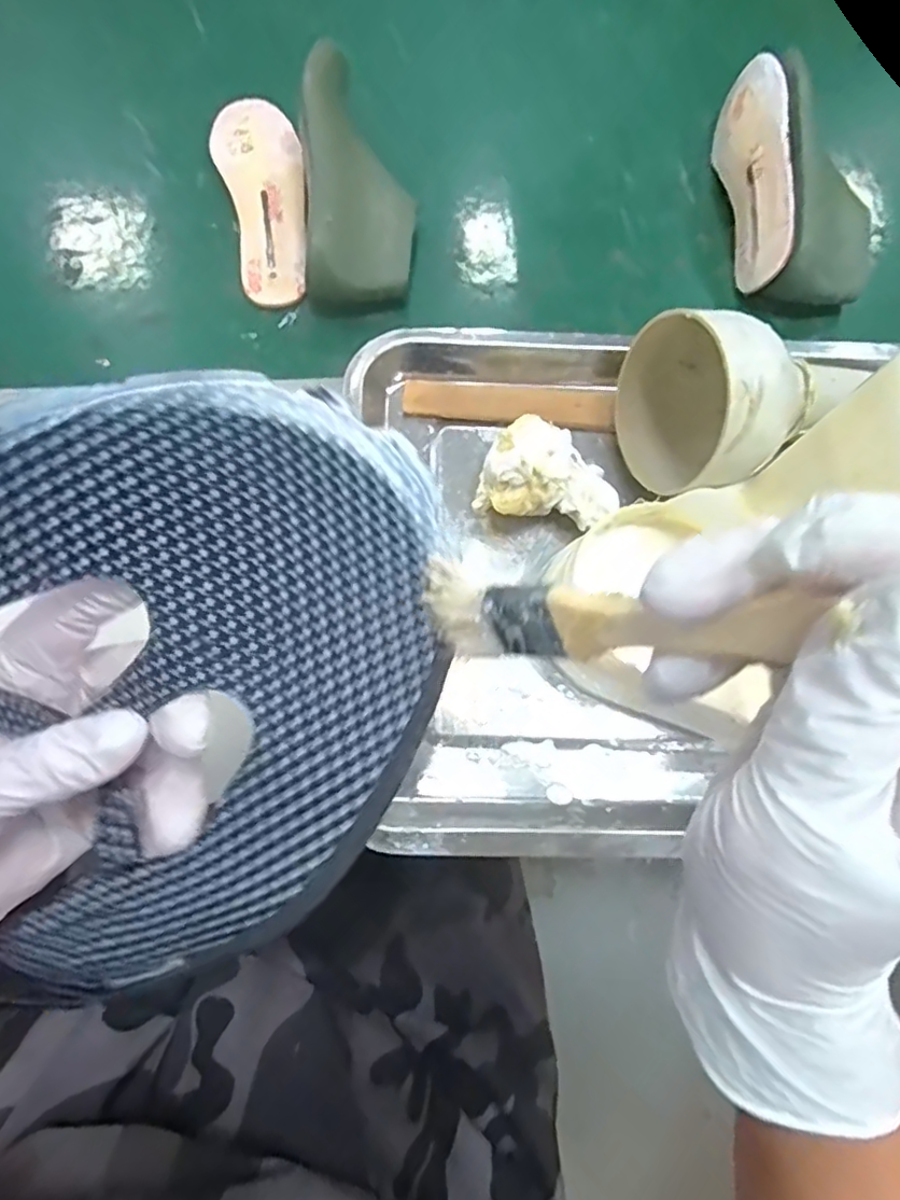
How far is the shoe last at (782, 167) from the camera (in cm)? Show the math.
Edges: (767, 52), (817, 314)
Physical size ≈ 19.2 cm
Apparent size = √((817 - 767)² + (314 - 52)²) = 267 px
Focal length ≈ 650 px
Distance = focal length · physical size / apparent size = 650 · 19.2 / 267 = 46.7 cm
